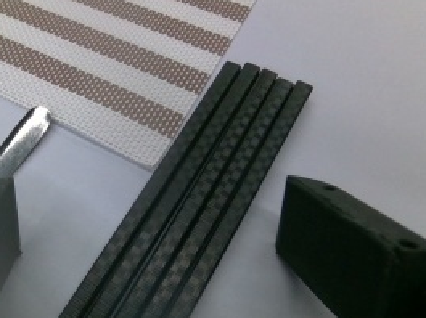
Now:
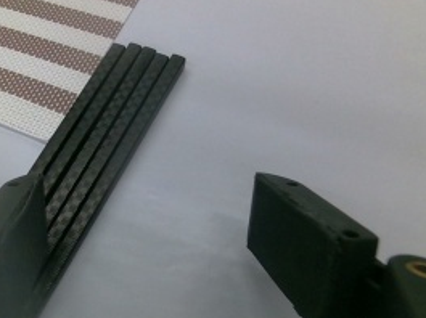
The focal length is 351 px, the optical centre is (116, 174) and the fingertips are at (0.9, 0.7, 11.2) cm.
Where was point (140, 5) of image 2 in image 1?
[250, 21]
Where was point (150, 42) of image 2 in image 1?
[268, 64]
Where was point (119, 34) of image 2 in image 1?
[228, 51]
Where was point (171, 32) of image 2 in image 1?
[290, 55]
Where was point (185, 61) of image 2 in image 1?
[312, 90]
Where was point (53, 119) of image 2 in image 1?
[156, 142]
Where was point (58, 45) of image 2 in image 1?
[158, 57]
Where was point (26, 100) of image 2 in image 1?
[124, 116]
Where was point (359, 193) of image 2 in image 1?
out of view
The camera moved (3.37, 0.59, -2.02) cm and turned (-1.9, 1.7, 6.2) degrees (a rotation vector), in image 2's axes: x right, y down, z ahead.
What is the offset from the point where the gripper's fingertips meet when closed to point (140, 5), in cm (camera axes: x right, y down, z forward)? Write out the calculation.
In image 1: (250, 21)
Lens distortion: small
Corrected for the turn = (250, 21) rotated by (1.9, -1.7, -6.2) degrees = (222, -5)
Shift in x = 222 - 140 = 82 px
Pixels from centre = 222 - 116 = 106 px
Depth = (focal length * move right - pixels from centre * move ahead) / shift = (351 * 3.37 - 106 * (-2.02)) / 82 = (1182.87 - (-214.12)) / 82 = 1396.99 / 82 = 17.0 cm
Right of the camera = (x - centre x) * depth / focal length = (140 - 116) * 17.0 / 351 = 1.2 cm
Down from the camera = (y - centre y) * depth / focal length = (5 - 174) * 17.0 / 351 = -8.2 cm
Offset = (right, down, depth) - fingertips = (1.2, -8.2, 17.0) - (0.9, 0.7, 11.2) = (0.3, -8.9, 5.8) cm
Would the fingertips close on that exact spot? no
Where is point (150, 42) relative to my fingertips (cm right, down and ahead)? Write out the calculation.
In image 1: (268, 64)
Lens distortion: small
Corrected for the turn = (268, 64) rotated by (1.9, -1.7, -6.2) degrees = (244, 37)
Shift in x = 244 - 150 = 94 px
Pixels from centre = 244 - 116 = 128 px
Depth = (focal length * move right - pixels from centre * move ahead) / shift = (351 * 3.37 - 128 * (-2.02)) / 94 = (1182.87 - (-258.56)) / 94 = 1441.43 / 94 = 15.3 cm
Right of the camera = (x - centre x) * depth / focal length = (150 - 116) * 15.3 / 351 = 1.5 cm
Down from the camera = (y - centre y) * depth / focal length = (42 - 174) * 15.3 / 351 = -5.8 cm
Offset = (right, down, depth) - fingertips = (1.5, -5.8, 15.3) - (0.9, 0.7, 11.2) = (0.6, -6.5, 4.1) cm
Would the fingertips close on that exact spot? no
